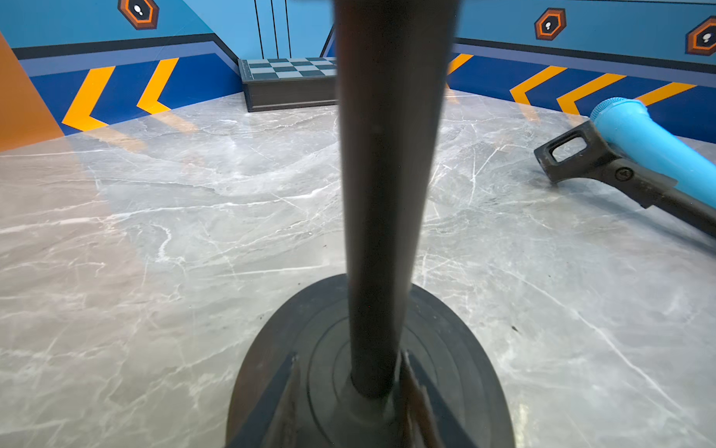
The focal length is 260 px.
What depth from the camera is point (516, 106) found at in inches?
17.80

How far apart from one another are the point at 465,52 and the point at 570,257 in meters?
0.52

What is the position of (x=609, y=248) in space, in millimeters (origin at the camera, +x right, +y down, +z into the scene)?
(187, 16, 199)

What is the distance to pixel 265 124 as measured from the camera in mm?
342

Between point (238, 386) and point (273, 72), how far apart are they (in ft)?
1.36

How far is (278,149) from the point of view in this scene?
290 mm

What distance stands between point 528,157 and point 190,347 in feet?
1.17

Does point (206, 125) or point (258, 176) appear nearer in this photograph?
point (258, 176)

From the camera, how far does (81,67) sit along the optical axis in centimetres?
30.3

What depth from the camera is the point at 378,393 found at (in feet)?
0.30

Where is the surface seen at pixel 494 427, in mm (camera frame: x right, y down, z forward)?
(49, 68, 97)

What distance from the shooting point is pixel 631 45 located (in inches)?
16.50

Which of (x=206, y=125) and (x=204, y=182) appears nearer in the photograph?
(x=204, y=182)

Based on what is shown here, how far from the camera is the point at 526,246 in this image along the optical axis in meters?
0.20

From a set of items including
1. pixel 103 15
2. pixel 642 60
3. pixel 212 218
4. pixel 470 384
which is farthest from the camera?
pixel 642 60

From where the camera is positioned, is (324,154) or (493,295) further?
(324,154)

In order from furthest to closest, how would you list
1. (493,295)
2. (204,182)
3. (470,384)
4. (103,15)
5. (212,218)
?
(103,15) → (204,182) → (212,218) → (493,295) → (470,384)

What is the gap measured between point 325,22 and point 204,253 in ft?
2.02

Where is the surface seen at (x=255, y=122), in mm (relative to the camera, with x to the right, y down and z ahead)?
(-139, -130, 346)

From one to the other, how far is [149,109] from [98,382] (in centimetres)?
39.8

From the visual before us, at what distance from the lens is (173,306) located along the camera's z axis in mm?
145

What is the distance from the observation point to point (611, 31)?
42.4 cm

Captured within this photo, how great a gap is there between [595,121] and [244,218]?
44.2cm
